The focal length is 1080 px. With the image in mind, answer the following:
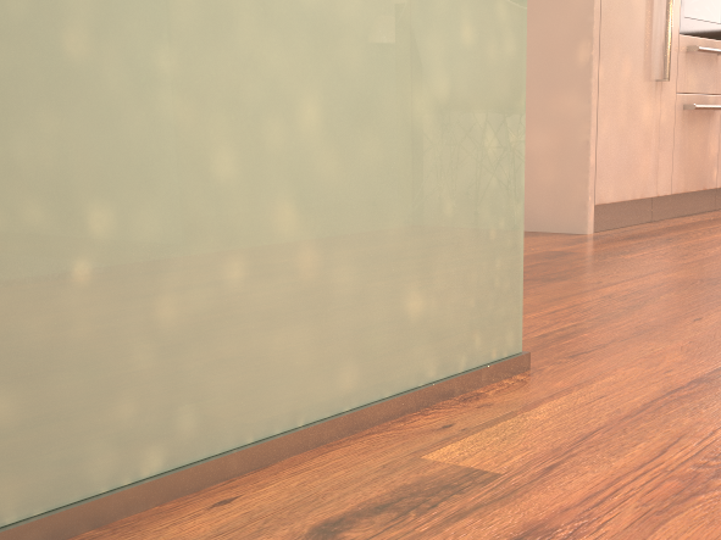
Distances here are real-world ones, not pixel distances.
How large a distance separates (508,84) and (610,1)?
7.37 feet

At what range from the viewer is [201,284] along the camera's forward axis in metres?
1.07

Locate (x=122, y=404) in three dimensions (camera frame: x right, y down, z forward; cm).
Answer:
(-22, 12, 100)

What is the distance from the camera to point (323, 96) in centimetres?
120

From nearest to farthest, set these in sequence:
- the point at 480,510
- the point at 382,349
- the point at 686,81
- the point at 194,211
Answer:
the point at 480,510 < the point at 194,211 < the point at 382,349 < the point at 686,81

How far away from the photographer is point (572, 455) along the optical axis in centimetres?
115

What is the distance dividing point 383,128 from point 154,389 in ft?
1.44

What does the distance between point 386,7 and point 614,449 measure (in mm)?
562

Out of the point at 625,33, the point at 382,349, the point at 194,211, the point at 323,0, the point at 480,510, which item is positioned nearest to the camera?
the point at 480,510

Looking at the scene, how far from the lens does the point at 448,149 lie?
139 centimetres

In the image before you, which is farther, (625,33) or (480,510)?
(625,33)

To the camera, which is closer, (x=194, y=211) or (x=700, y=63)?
(x=194, y=211)

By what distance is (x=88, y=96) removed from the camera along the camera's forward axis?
3.16 feet

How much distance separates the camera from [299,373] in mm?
1193

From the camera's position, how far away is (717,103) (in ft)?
14.4

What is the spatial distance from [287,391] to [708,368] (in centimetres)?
71

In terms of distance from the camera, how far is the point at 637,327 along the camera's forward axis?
1907mm

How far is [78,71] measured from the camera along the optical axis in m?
0.95

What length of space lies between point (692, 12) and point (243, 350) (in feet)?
11.3

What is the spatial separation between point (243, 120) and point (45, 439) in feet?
1.23

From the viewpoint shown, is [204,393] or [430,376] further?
[430,376]

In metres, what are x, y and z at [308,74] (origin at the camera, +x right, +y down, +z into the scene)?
(-0.05, -0.20, 1.18)

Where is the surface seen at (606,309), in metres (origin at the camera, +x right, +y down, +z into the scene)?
(0.48, 0.08, 2.11)
